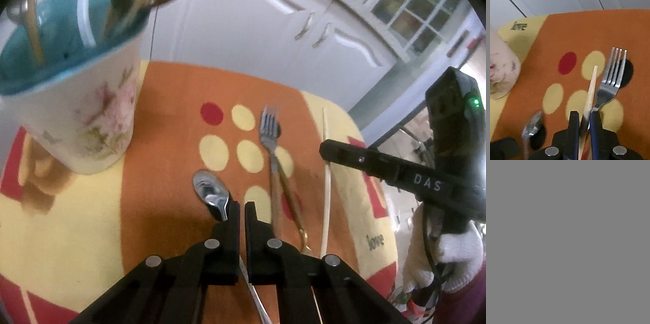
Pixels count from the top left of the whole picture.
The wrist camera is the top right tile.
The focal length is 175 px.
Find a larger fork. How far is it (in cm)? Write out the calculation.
Location: (611, 77)
Edge pixels: (602, 76), (621, 83)
Size in the image = √((621 − 602)² + (83 − 76)²) = 20 px
Actual size ≈ 2.4 cm
Distance = focal length × actual size / size in the image = 175 × 2.4 / 20 = 21.0 cm
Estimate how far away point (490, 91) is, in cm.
24.8
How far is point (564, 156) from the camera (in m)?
0.08
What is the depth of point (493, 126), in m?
0.25
